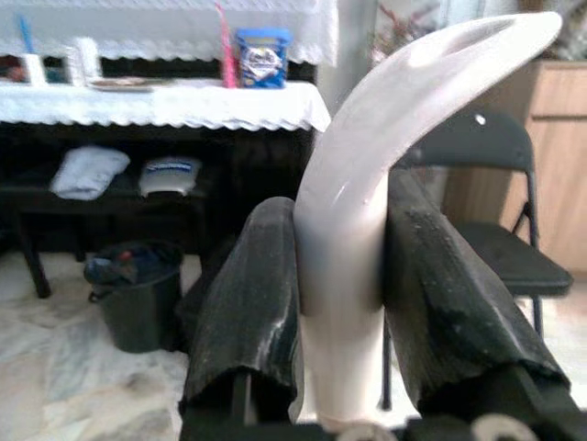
**Estimate the camera's range to pixel (x=75, y=426). Report lengths in cm.**
~96.4 centimeters.

**closer one? pixel (x=70, y=117) / pixel (x=318, y=220)**
Pixel (x=318, y=220).

**nearer the camera? pixel (x=78, y=378) or pixel (x=370, y=293)**
Pixel (x=370, y=293).

**Work out how far pixel (x=49, y=118) is from the camera's viewpoint. Report lengths in cm.**
~115.7 centimeters.

